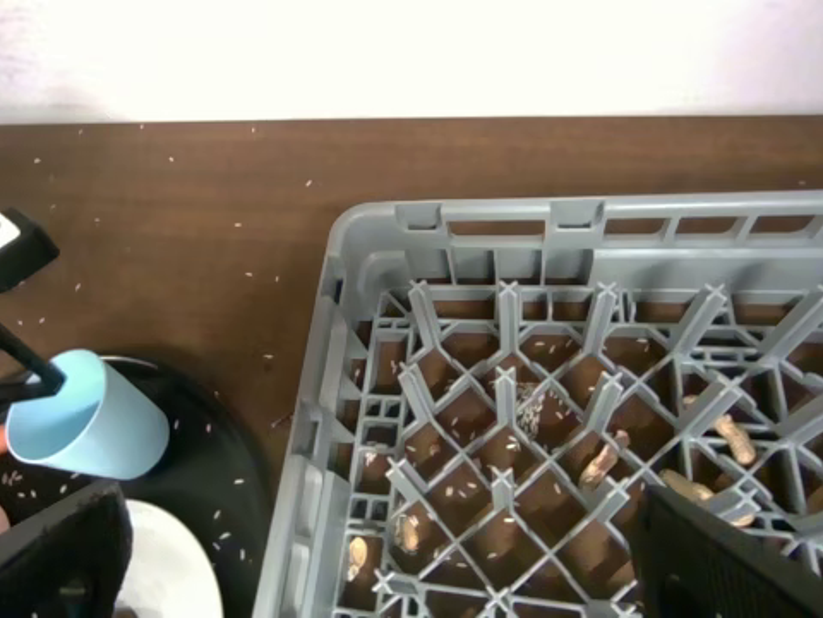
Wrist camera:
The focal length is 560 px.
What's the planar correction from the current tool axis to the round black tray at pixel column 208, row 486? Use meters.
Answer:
left 0.119, down 0.210
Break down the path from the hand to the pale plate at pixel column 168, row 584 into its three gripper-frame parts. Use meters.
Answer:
left 0.137, down 0.250, forward 0.187
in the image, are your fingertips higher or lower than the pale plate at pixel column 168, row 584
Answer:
higher
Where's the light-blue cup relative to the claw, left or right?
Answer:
left
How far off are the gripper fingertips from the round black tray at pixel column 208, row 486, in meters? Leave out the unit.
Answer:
0.337
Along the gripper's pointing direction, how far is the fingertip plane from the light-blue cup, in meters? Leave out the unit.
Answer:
0.212
